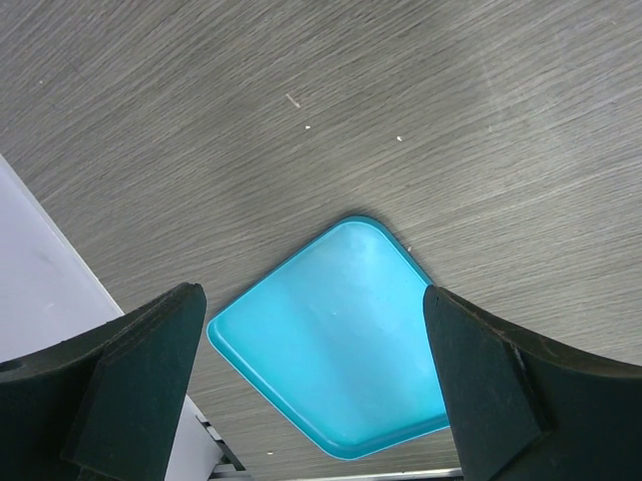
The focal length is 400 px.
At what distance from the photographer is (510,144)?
21.5cm

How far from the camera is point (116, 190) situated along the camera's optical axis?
0.299m

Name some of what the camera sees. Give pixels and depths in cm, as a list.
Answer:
- teal lid (341, 341): 30.8 cm

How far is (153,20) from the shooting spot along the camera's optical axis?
23.3cm

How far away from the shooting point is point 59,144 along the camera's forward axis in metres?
0.293

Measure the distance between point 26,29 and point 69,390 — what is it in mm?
293

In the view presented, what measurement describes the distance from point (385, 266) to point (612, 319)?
14.5 centimetres

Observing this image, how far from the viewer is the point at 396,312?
0.282 meters

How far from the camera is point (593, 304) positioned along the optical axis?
0.244m

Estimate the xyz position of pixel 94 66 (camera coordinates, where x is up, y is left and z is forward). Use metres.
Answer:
(0.116, 0.149, 0.256)

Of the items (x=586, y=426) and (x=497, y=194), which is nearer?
(x=586, y=426)

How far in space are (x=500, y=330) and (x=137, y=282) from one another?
317 mm

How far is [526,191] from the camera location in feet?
0.733

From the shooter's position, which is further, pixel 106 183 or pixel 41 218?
pixel 41 218

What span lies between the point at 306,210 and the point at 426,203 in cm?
7.8

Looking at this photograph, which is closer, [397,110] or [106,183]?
[397,110]

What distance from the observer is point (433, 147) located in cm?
22.6

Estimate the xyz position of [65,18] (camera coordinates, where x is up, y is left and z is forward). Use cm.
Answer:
(14.2, 16.2, 24.7)
